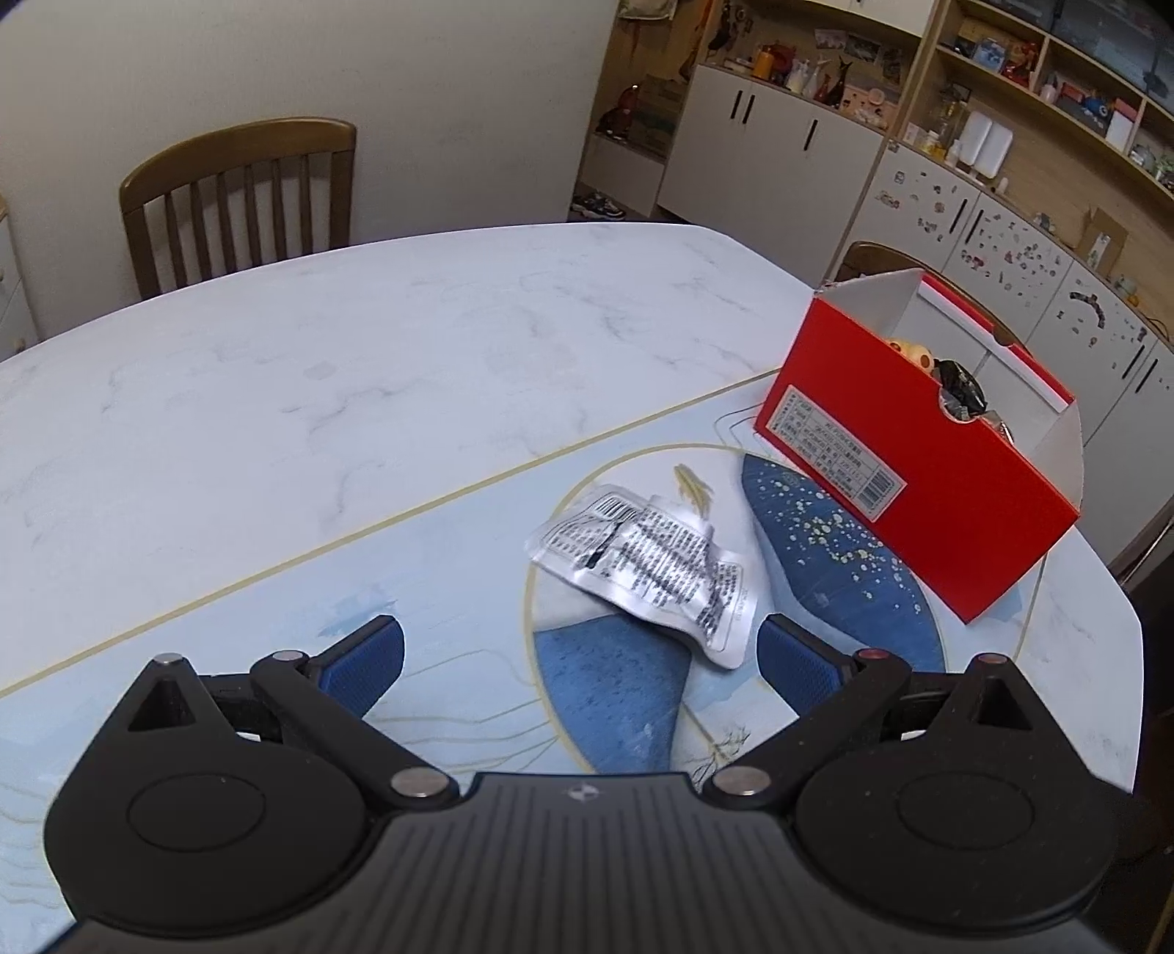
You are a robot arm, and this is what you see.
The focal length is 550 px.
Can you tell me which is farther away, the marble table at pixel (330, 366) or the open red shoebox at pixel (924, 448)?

It would be the marble table.

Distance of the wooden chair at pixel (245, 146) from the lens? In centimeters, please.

65.6 centimeters, roughly.

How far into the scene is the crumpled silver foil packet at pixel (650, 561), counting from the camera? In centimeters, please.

About 24.7 centimeters from the camera.

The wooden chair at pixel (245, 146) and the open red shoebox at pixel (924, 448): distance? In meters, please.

It's about 1.014 meters.

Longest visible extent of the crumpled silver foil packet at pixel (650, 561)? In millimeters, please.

About 105 millimeters, I think.

